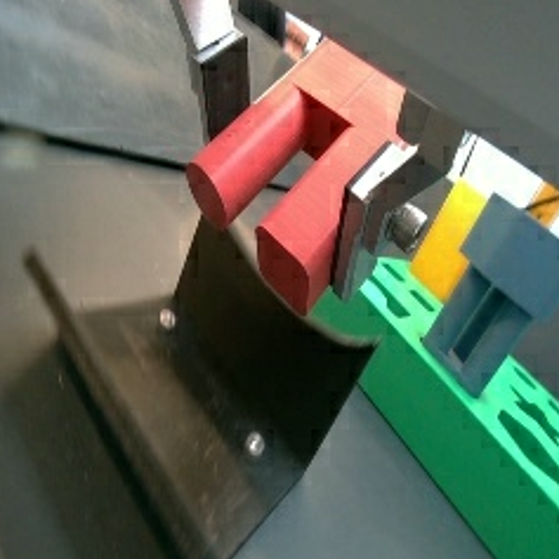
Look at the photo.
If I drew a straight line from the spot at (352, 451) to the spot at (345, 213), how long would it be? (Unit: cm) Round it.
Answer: Close to 17 centimetres.
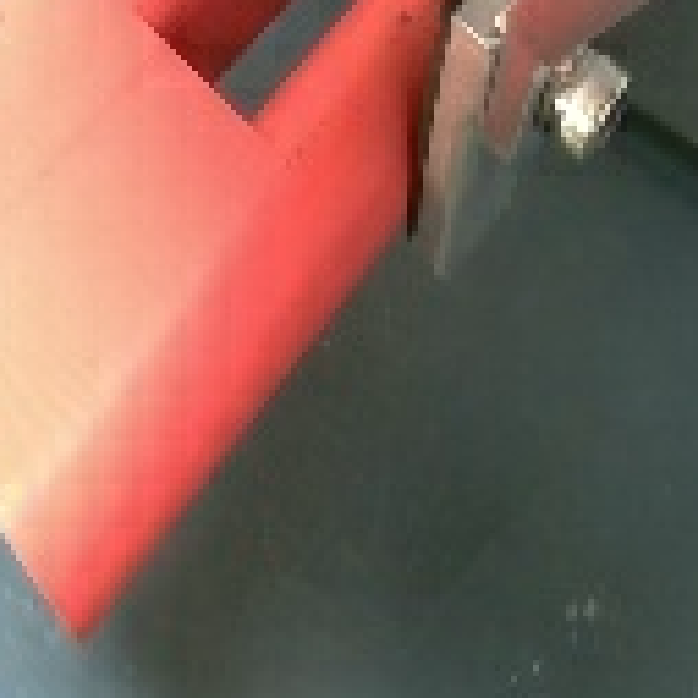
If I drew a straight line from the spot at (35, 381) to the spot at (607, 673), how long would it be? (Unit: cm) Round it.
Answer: Close to 16 centimetres.
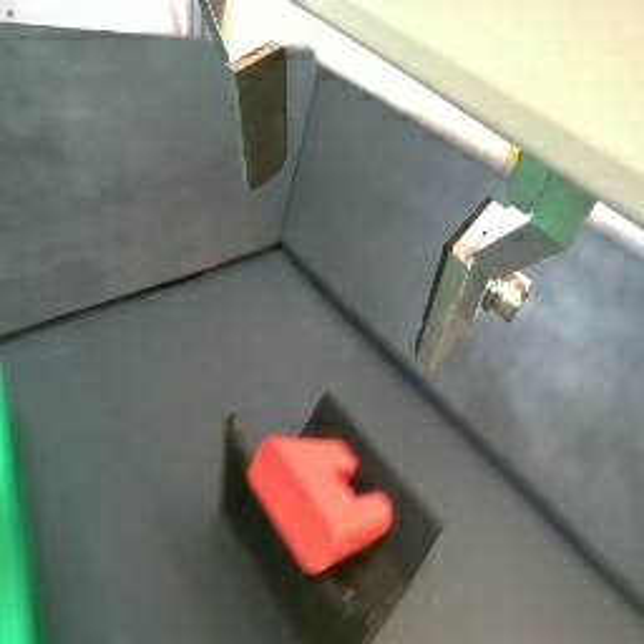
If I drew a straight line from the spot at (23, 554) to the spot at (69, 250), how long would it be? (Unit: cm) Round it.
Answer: Close to 23 centimetres.
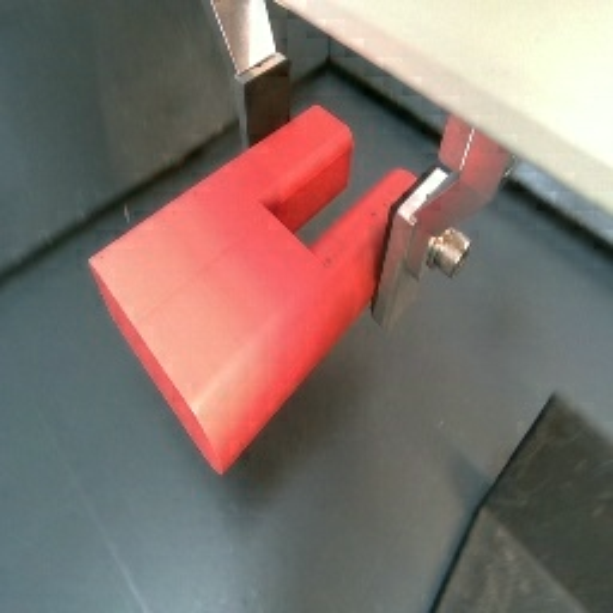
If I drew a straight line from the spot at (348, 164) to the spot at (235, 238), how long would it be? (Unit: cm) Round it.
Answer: Close to 7 centimetres.
